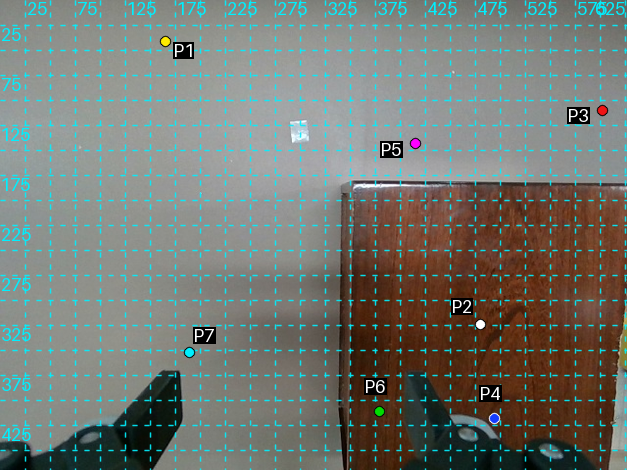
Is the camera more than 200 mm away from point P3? yes
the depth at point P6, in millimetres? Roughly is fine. 361 mm
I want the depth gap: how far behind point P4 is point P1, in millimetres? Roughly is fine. 157 mm
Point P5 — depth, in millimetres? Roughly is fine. 537 mm
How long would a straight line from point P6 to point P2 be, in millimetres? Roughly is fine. 126 mm
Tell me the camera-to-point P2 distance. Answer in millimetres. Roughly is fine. 351 mm
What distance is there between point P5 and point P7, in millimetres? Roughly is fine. 454 mm
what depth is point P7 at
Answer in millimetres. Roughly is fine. 572 mm
